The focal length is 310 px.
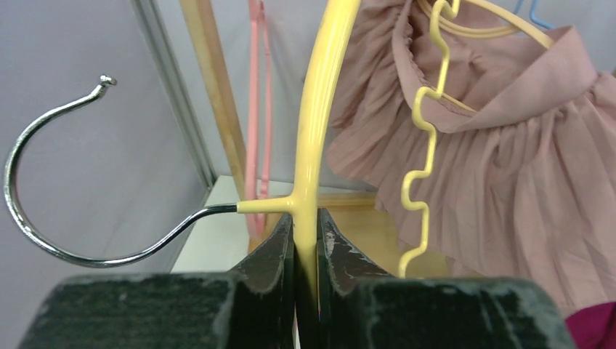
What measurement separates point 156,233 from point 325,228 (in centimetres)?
63.0

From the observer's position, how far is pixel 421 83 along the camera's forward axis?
376 mm

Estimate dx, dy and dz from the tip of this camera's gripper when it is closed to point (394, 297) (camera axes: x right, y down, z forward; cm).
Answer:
(1.1, -0.6, -11.6)

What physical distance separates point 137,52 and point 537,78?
584mm

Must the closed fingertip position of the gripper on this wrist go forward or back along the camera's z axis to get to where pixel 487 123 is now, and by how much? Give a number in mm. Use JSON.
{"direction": "forward", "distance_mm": 150}

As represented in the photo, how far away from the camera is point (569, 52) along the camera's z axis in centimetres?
24.9

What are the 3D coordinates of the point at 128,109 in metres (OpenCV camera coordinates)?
(-0.316, -0.113, 0.533)

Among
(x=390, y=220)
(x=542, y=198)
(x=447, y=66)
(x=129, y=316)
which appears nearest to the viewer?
(x=129, y=316)

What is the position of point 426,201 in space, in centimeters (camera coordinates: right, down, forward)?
(14.7, 3.3, 40.6)

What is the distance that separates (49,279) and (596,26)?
86.8 cm

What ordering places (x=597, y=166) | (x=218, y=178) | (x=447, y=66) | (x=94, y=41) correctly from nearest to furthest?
(x=597, y=166) < (x=447, y=66) < (x=94, y=41) < (x=218, y=178)

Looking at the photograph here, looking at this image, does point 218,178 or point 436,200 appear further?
point 218,178

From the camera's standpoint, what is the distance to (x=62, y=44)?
1.338ft

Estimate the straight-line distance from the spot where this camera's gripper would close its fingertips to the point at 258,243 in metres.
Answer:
0.47

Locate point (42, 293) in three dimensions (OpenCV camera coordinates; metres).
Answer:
(-0.357, 0.156, 0.411)

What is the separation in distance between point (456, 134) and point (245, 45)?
40.7cm

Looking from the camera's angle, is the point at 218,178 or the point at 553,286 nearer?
the point at 553,286

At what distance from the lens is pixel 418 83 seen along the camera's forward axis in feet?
1.22

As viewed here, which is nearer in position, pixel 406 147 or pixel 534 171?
pixel 534 171

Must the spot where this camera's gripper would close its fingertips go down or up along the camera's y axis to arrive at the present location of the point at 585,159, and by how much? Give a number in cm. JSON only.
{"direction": "up", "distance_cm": 3.1}

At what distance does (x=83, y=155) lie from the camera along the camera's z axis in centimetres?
45.5

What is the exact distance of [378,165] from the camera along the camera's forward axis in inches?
18.65

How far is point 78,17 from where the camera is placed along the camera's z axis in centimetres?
42.8

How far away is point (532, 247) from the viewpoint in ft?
0.97

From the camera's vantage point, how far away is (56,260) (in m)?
0.43

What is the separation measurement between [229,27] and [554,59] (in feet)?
1.59

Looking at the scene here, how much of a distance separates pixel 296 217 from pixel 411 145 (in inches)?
12.88
